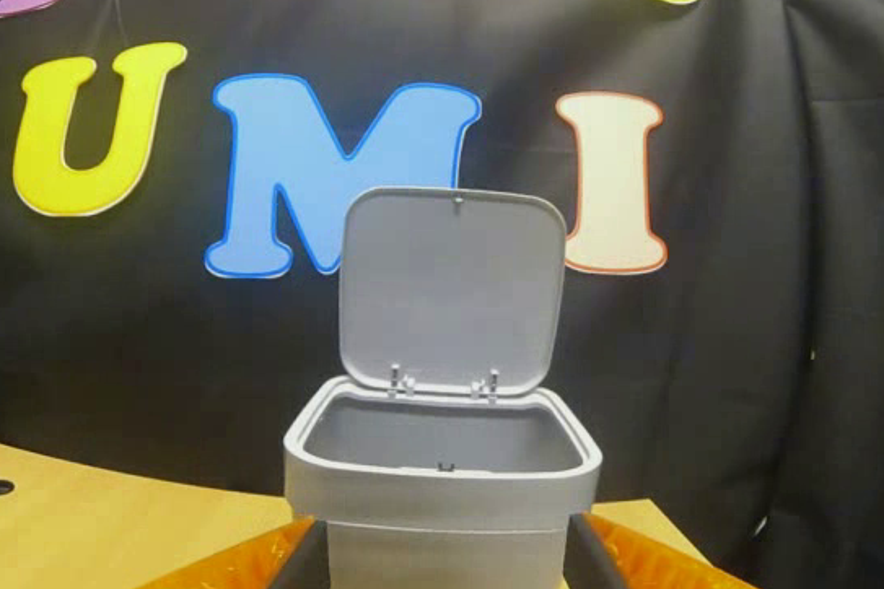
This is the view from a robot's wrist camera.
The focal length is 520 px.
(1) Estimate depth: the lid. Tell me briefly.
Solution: The estimated depth of the lid from the camera is 44.2cm.
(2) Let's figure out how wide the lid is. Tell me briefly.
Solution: Edge to edge, the lid spans 19.3cm.
